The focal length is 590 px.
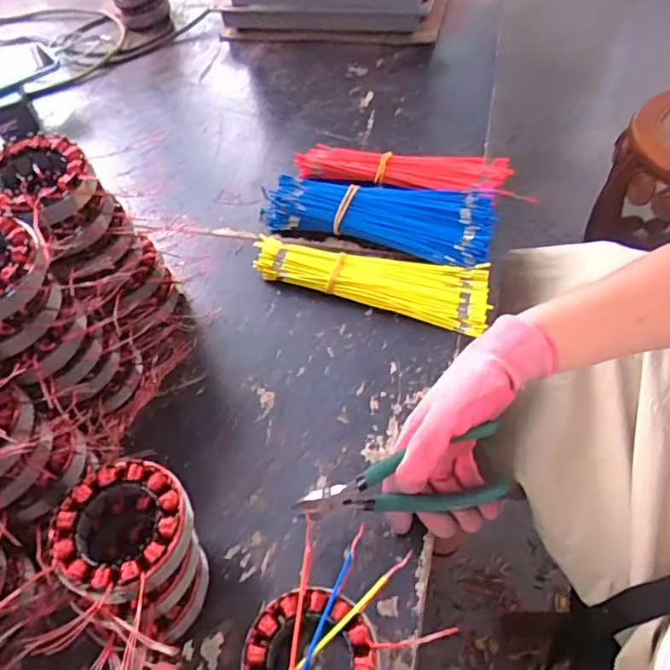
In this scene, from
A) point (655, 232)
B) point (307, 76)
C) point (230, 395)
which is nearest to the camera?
point (230, 395)

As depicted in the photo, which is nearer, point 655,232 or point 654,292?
point 654,292

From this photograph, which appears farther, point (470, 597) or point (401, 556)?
point (470, 597)

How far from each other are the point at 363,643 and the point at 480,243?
0.381 metres

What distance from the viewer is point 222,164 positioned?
2.487 feet

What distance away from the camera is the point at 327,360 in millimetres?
551

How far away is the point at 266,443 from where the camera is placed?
50.8 centimetres

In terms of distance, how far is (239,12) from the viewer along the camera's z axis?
91.2cm

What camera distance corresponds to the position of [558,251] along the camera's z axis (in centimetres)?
62.3

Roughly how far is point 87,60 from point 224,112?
29.7cm

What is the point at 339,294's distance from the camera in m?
0.585

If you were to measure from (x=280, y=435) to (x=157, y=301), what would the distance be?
18.4cm

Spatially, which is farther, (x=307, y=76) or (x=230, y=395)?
(x=307, y=76)

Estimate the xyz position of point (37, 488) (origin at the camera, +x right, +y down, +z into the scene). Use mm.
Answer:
(-217, 112, 429)

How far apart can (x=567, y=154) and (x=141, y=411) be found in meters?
1.505

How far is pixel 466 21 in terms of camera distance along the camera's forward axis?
908 mm

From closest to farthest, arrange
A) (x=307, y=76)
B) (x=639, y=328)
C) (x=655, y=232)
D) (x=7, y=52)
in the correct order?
1. (x=639, y=328)
2. (x=307, y=76)
3. (x=7, y=52)
4. (x=655, y=232)

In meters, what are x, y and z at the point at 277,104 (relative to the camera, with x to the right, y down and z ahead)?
(-0.081, -0.323, 0.822)

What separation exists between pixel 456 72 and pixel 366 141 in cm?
22.6

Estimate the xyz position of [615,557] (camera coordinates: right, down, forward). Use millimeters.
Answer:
(256, 203, 534)

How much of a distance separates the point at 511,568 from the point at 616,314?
660 millimetres

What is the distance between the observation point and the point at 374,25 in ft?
2.850

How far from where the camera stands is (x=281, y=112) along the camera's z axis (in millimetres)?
805
